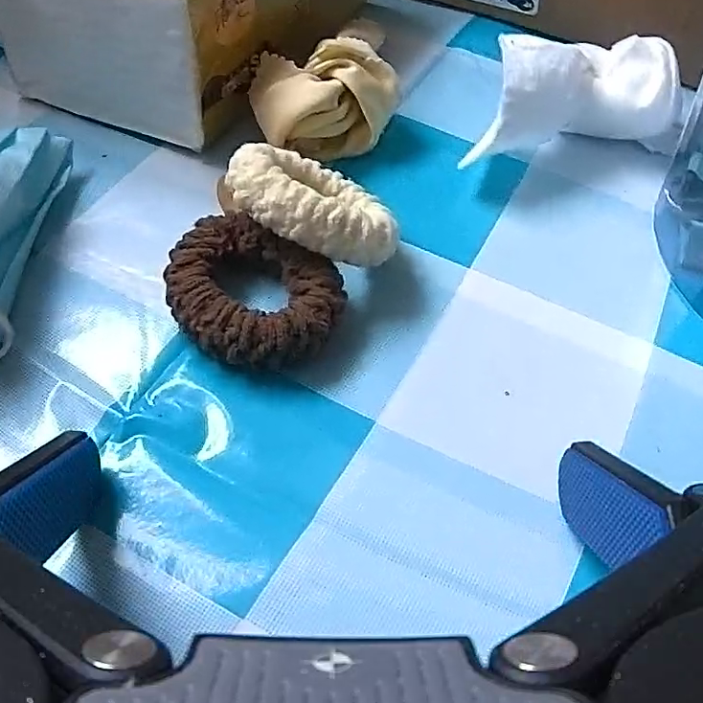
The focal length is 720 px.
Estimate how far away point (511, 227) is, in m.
0.21
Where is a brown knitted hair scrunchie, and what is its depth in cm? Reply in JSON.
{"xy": [237, 332], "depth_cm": 16.3}
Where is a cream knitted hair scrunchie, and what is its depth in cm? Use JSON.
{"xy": [284, 190], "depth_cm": 16.9}
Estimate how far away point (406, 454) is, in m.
0.16
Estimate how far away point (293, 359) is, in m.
0.17
